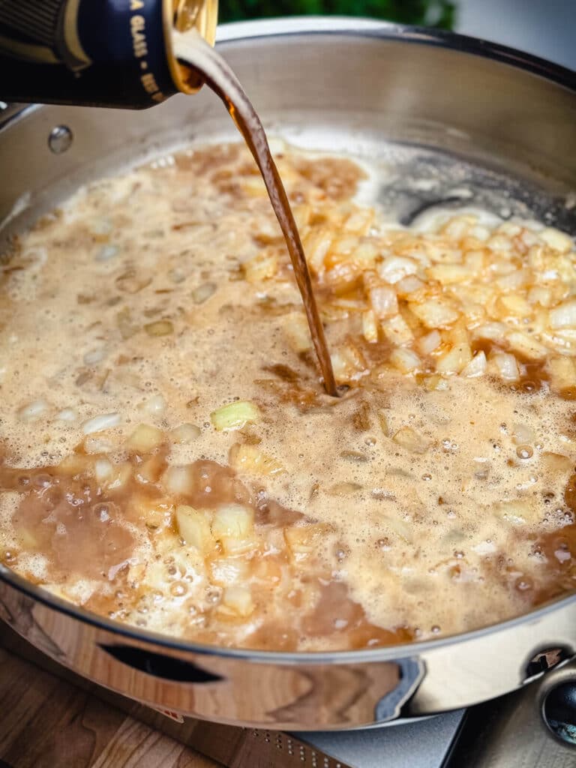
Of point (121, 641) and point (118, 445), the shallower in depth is point (121, 641).
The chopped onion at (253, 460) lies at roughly 20 inches from the camera.
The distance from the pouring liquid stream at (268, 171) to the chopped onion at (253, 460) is 5 inches.
